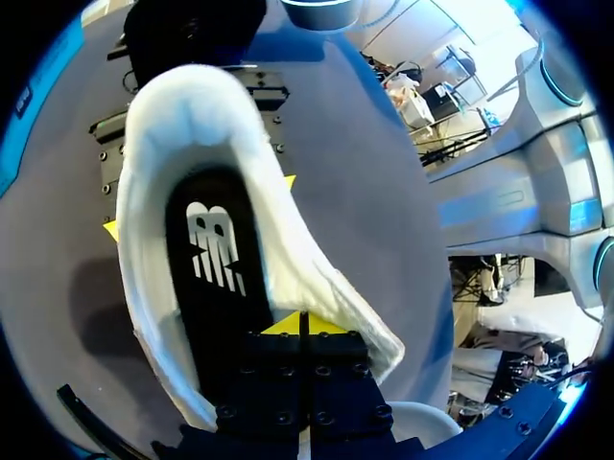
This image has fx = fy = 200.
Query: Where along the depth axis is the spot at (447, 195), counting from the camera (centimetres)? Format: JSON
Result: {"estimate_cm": 50.9}
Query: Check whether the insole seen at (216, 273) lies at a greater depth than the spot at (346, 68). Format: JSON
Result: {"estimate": false}
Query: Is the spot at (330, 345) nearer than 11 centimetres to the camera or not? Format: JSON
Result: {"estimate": true}
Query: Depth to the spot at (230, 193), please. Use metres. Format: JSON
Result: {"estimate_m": 0.107}
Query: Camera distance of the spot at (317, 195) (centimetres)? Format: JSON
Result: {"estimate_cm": 19.0}
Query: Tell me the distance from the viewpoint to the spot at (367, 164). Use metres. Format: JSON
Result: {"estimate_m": 0.228}
